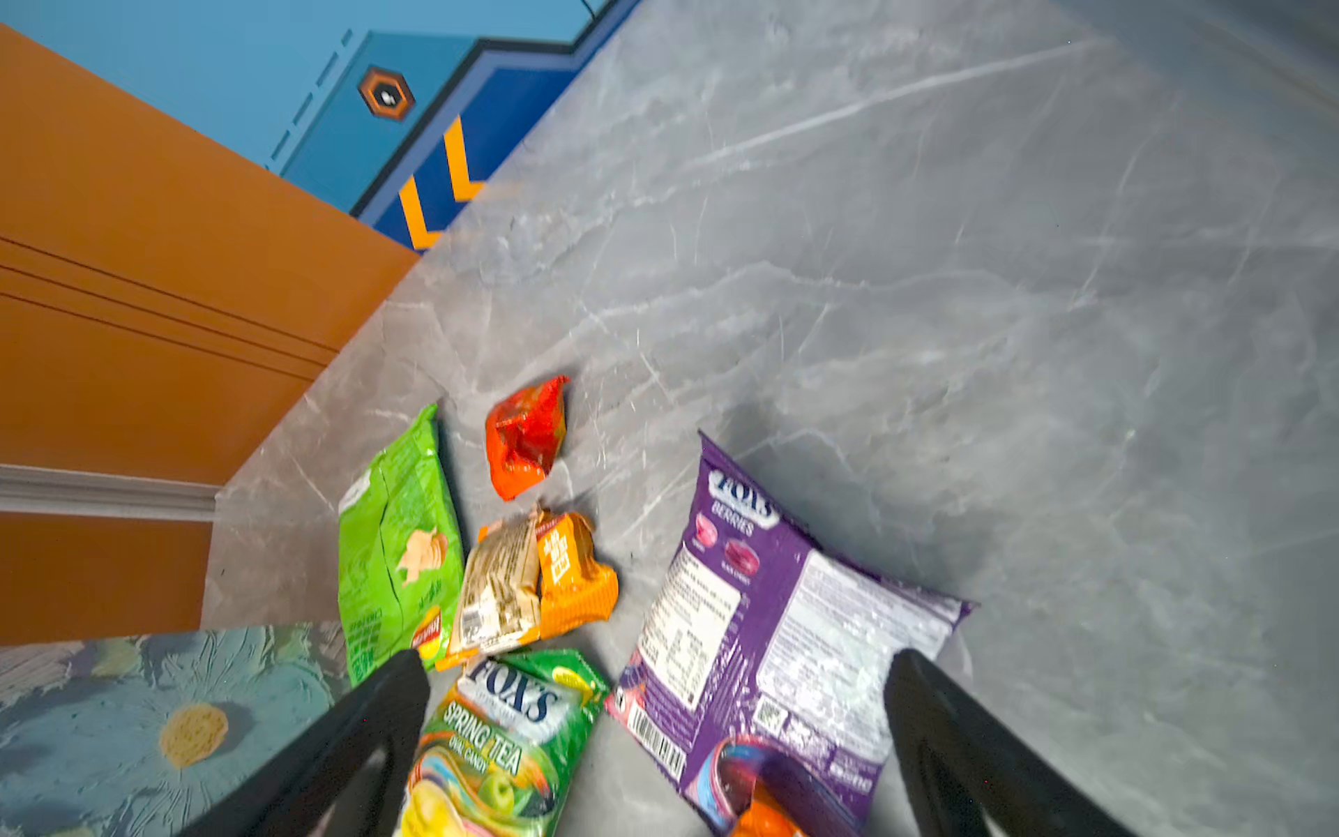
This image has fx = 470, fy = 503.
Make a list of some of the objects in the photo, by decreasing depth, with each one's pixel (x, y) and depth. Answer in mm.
1. green snack packet: [401, 555]; 408 mm
2. orange snack packet: [525, 432]; 339 mm
3. orange snack packet: [577, 590]; 300 mm
4. green snack packet: [500, 756]; 269 mm
5. purple candy bag: [758, 646]; 208 mm

